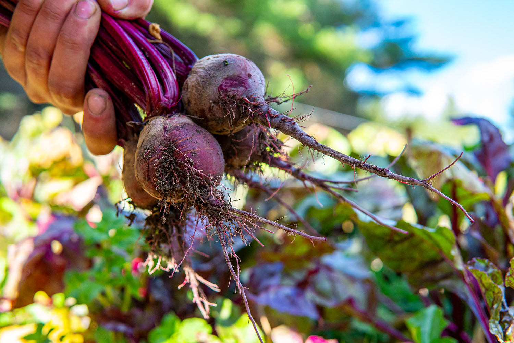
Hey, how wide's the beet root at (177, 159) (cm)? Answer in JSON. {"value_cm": 6.0}
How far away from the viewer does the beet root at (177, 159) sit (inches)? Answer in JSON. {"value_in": 9.3}
